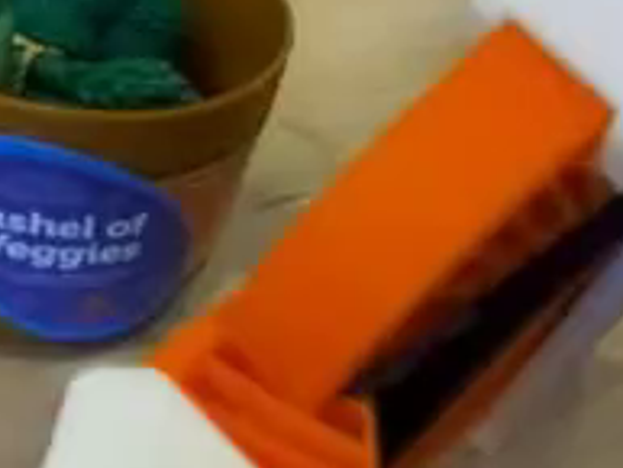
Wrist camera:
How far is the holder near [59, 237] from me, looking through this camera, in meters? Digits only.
0.330
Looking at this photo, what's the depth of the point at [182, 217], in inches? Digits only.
13.7
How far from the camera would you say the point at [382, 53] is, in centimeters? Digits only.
57.4
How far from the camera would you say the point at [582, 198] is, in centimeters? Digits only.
13.7
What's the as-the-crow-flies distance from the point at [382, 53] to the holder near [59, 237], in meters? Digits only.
0.281
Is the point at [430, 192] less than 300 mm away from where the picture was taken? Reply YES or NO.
YES
